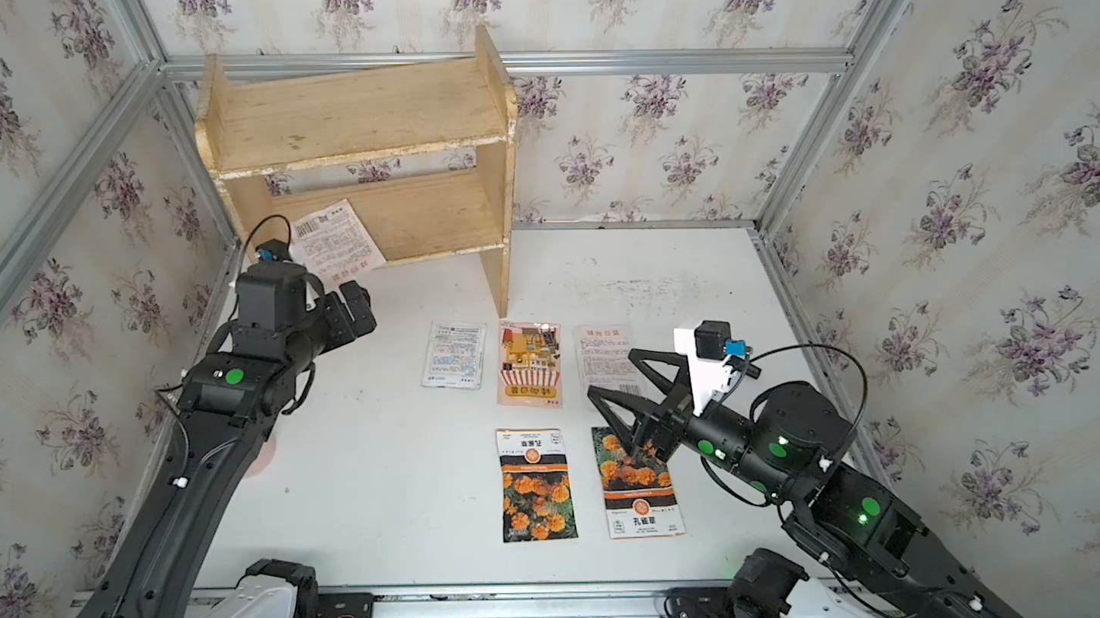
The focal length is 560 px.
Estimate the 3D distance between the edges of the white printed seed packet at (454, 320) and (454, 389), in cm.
13.5
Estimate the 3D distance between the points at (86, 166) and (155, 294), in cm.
28.7
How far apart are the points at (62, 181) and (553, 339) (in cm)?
78.9
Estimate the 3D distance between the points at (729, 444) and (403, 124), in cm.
55.5
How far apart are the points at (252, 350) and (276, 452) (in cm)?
43.9
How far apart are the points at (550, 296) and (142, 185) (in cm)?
75.8
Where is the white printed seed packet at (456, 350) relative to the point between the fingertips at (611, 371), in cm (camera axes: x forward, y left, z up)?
38.5, 19.6, -2.5
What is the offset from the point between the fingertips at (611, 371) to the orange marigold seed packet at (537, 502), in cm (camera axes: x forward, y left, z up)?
20.9, 6.4, -23.4
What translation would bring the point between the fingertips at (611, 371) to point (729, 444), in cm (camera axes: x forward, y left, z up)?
-9.3, -9.4, -5.6
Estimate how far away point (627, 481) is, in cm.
87.7
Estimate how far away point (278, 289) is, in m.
0.536
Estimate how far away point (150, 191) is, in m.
0.949
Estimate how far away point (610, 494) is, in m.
0.859
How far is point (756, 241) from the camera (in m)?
1.243
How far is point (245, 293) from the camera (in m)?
0.529
